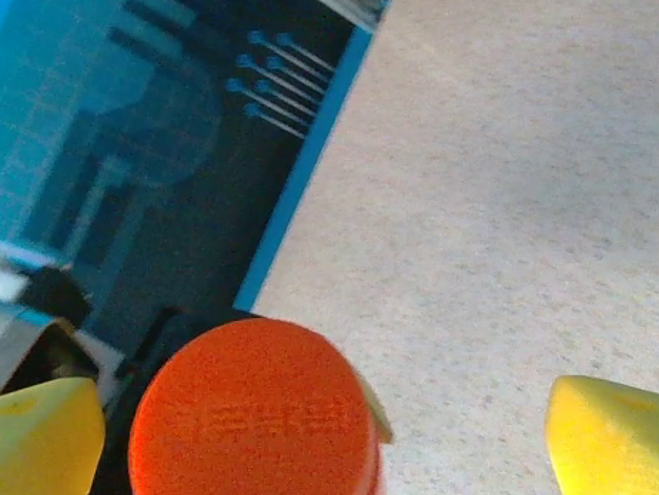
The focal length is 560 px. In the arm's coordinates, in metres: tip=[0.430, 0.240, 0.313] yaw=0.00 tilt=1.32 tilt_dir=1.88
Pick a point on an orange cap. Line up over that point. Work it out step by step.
Orange cap: pixel (253, 441)
Going straight down, the gripper lands at: (322, 405)
Gap right in the image: about -0.004 m
Gap up in the image: about -0.007 m
Image right, in the arm's axes = (cos(yaw), sin(yaw)) = (cos(0.00), sin(0.00)) = (1.000, 0.000)
Image up, in the arm's axes = (-sin(yaw), cos(yaw)) = (0.000, 1.000)
Move = gap right * image right + gap up * image up = -0.004 * (1.000, 0.000) + (-0.007) * (0.000, 1.000) = (-0.004, -0.007) m
Target = tip + move = (0.430, 0.240) + (-0.004, -0.007) = (0.426, 0.233) m
Distance to move = sqrt((-0.004)^2 + (-0.007)^2) = 0.008 m
Lined up before moving (within 0.02 m)? 0.008 < 0.02, so yes
